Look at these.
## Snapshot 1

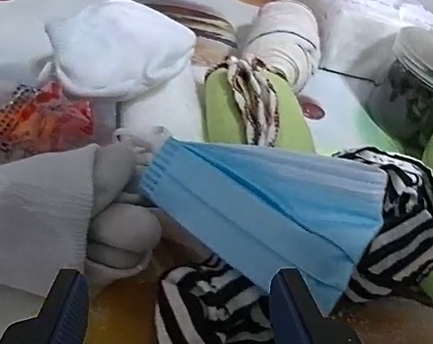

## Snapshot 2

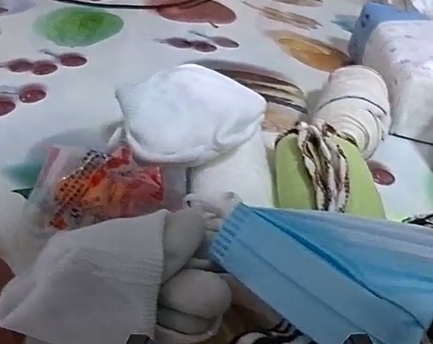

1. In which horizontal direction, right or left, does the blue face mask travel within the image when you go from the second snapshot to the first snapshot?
left
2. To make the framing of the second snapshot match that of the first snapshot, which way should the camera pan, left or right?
right
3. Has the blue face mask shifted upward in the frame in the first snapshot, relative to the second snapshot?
yes
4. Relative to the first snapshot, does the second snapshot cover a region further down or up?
up
